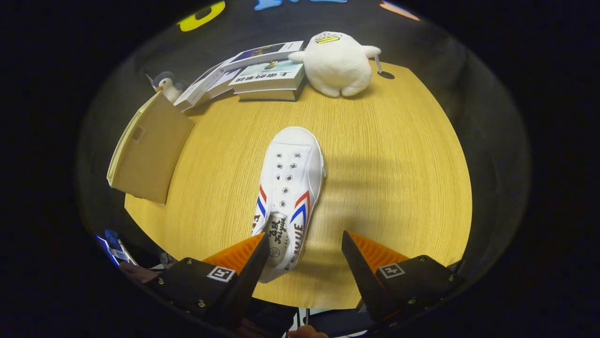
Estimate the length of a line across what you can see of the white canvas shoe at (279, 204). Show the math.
Physical span ≈ 6.7 cm
Endpoints: (257, 199), (311, 212)
Span in pixels = √((311 - 257)² + (212 - 199)²) = 56 px
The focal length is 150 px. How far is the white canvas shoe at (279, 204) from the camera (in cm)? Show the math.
Distance = focal length × physical span / span in pixels = 150 × 6.7 / 56 = 17.9 cm
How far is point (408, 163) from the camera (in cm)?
21.9
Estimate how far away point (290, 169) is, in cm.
19.0
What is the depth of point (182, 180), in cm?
28.6
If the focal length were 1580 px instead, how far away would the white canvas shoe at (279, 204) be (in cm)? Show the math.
Distance = focal length × physical span / span in pixels = 1580 × 6.7 / 56 = 189.0 cm
